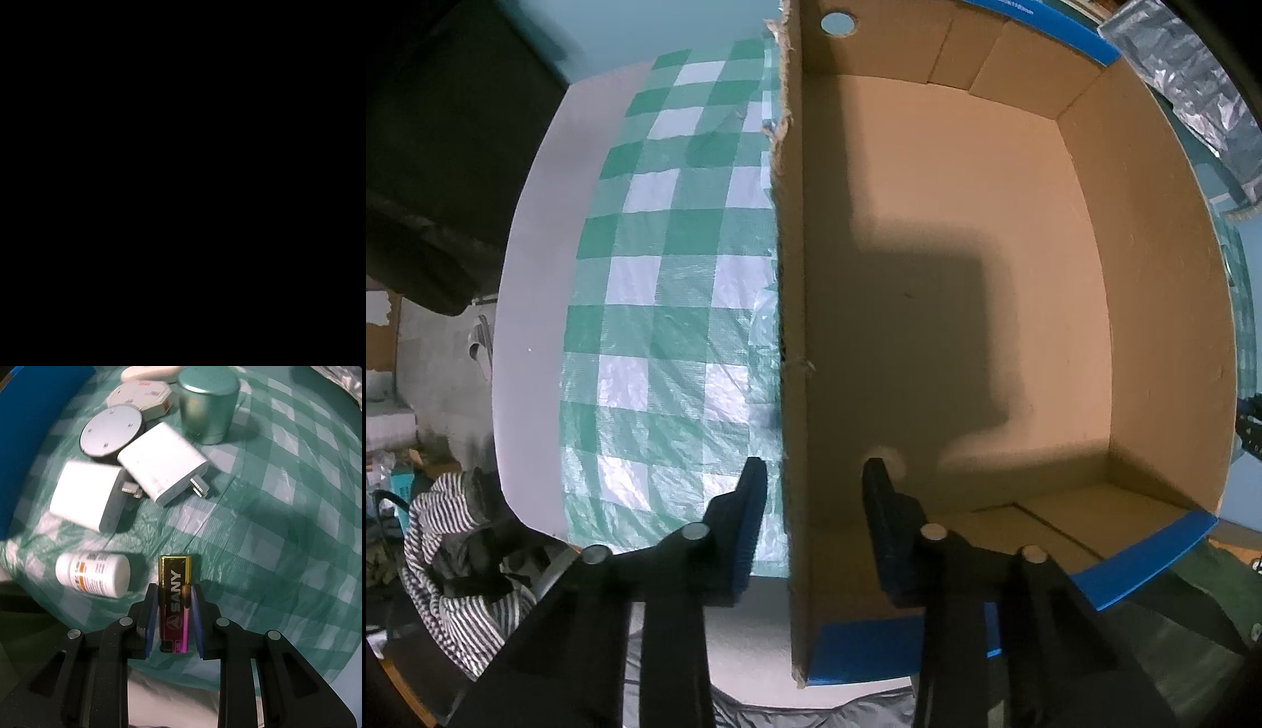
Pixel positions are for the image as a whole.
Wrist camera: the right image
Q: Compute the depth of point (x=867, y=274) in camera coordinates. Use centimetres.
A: About 17.2 cm.
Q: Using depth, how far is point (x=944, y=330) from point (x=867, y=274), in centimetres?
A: About 5.1 cm.
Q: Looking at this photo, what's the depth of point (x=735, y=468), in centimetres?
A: About 17.4 cm.
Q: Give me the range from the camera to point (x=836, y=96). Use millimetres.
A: About 172 mm.
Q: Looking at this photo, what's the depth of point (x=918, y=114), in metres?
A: About 0.173 m.
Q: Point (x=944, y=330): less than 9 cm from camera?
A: Nope.
